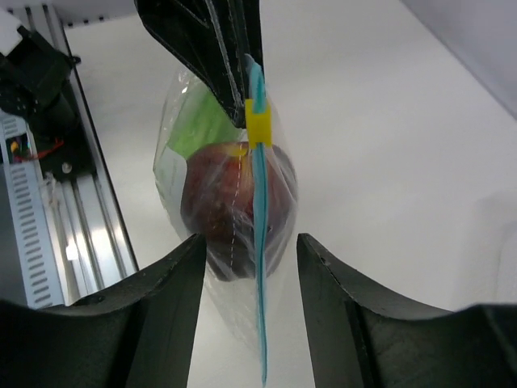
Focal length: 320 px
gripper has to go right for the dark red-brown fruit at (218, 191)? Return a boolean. false
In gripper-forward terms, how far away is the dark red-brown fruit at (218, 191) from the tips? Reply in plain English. The gripper's remaining advance to be level with the dark red-brown fruit at (218, 191) is 2 cm.
